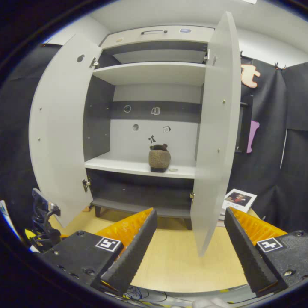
How far does the camera sit from the shoe seen at (159, 158)?
Relative to the camera, the shoe seen at (159, 158) sits at a depth of 47.9 cm.
does the camera sit more than 100 cm from the small picture card seen at (239, 199)
Yes or no?
No
I'm wondering how far the small picture card seen at (239, 199) is from the shoe seen at (159, 158).
The vector from the shoe seen at (159, 158) to the small picture card seen at (239, 199) has a length of 55.1 cm.
Answer this for the image: pixel (305, 160) closer to the camera than pixel (282, 111)? Yes or no?
Yes
Quick one: pixel (95, 221) or pixel (141, 83), which is farther out from the camera?
Between pixel (95, 221) and pixel (141, 83), the one that lies farther from the camera is pixel (141, 83).
How do pixel (100, 118) and pixel (259, 241) compare, which is closer to the camera?
Looking at pixel (100, 118) and pixel (259, 241), what sits nearer the lens is pixel (259, 241).
What is the Euclidean distance between pixel (100, 118) and pixel (162, 87)?
The direct distance between pixel (100, 118) and pixel (162, 87) works out to 38.2 cm.
Guess how far pixel (162, 87) is from the lens.
The z-distance from the camera to pixel (162, 87) is 68.1 cm.
